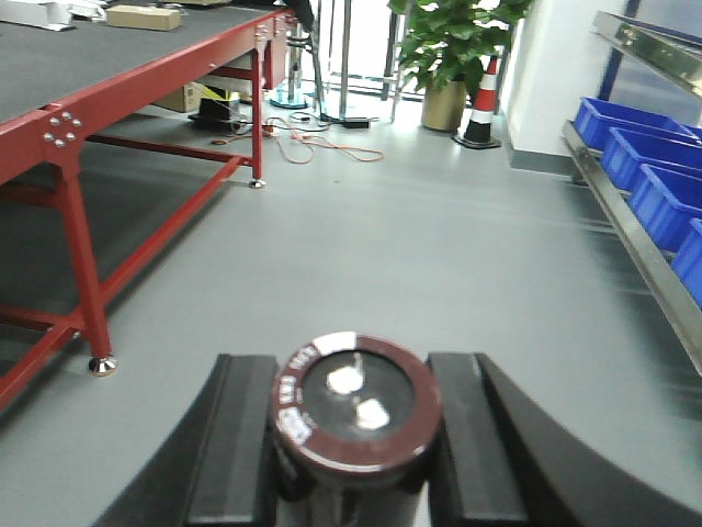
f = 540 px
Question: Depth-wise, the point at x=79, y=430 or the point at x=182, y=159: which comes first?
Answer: the point at x=79, y=430

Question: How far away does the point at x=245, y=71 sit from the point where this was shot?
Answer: 2.44 metres

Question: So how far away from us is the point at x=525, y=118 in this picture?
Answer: 2.96 metres

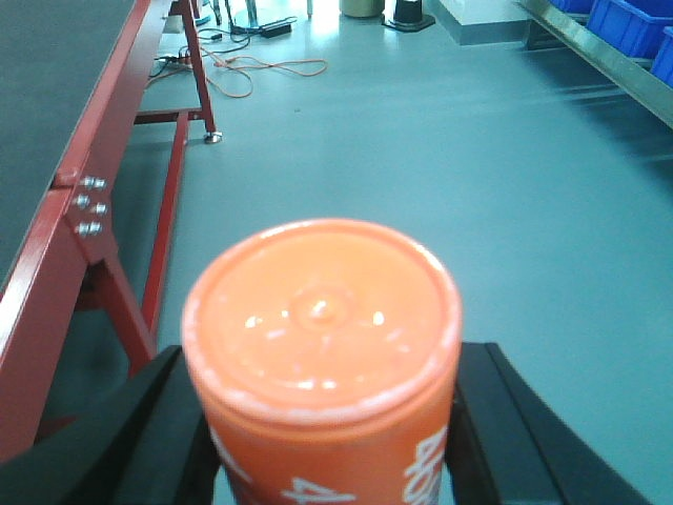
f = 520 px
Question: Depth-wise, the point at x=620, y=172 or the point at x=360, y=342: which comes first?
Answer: the point at x=360, y=342

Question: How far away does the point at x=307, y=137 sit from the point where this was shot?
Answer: 2.16 metres

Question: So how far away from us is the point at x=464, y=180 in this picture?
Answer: 1.92 metres

